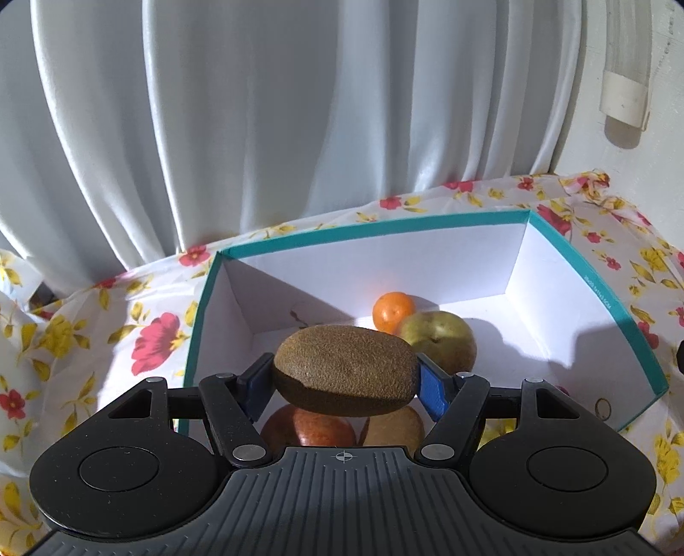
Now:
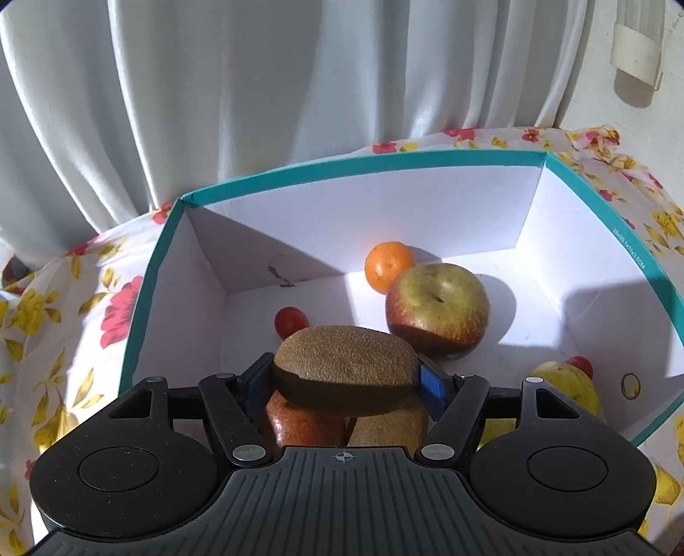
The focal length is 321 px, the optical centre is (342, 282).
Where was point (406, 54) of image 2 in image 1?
[410, 113]
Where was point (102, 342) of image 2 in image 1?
[133, 370]
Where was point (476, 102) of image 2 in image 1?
[474, 155]
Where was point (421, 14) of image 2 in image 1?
[424, 75]
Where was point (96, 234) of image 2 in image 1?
[125, 270]
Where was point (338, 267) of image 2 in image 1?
[350, 312]
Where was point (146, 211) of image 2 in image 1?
[173, 252]
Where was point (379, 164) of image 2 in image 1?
[386, 228]
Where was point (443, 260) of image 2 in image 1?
[440, 306]
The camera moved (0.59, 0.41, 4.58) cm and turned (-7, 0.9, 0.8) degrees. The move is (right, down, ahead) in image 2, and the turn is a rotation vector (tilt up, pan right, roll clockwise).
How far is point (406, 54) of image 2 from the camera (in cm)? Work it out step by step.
In image 1: (410, 113)
Lens distortion: too large to triangulate
Depth by eye ~ 33.7 cm
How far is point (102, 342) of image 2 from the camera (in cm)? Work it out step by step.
In image 1: (133, 370)
Lens distortion: too large to triangulate
Depth by eye ~ 25.0 cm
